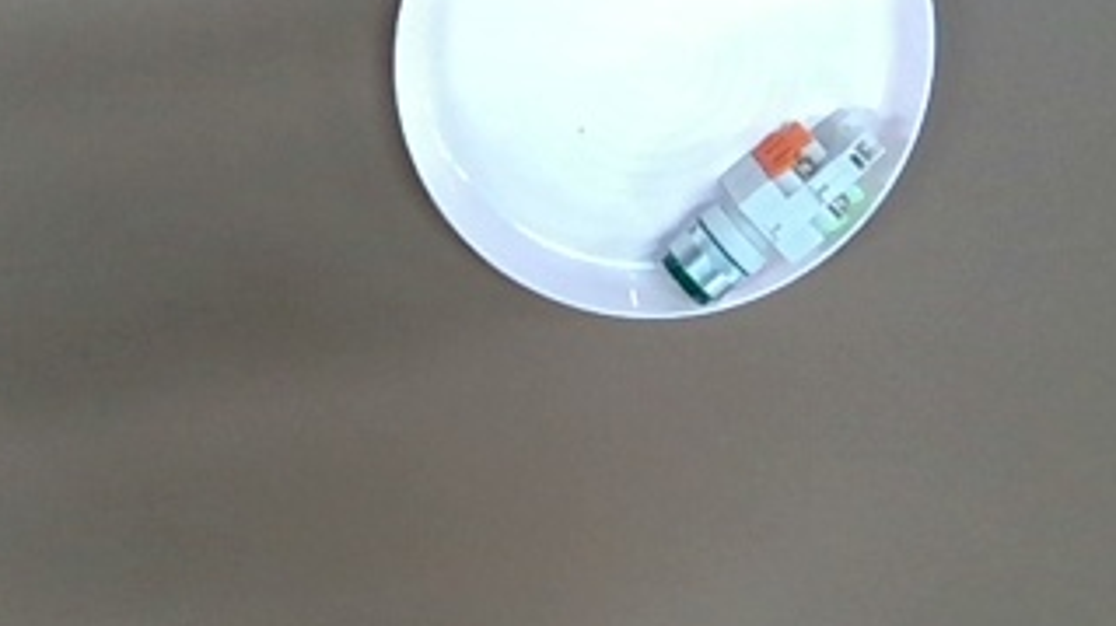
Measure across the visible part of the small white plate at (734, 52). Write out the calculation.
Actual size ≈ 18.5 cm
Opposite edges: (397, 52), (932, 52)
Size in pixels = 932 - 397 = 535 px
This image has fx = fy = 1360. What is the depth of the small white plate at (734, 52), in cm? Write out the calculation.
Distance = focal length * actual size / size in pixels = 1360 * 18.5 / 535 = 47.0 cm
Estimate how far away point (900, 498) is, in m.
0.530
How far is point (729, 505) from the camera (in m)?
0.534
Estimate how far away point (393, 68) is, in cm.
48.7
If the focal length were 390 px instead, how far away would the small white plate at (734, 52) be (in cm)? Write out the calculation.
Distance = focal length * actual size / size in pixels = 390 * 18.5 / 535 = 13.5 cm
